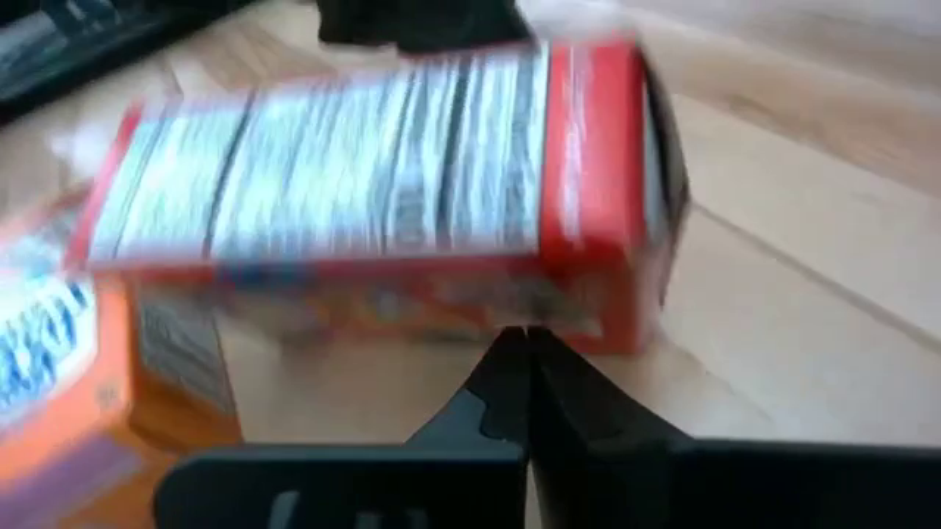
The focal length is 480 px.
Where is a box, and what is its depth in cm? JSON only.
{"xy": [449, 193], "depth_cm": 8.4}
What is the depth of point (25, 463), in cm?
10.2
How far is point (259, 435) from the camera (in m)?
0.14
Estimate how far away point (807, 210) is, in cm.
14.0
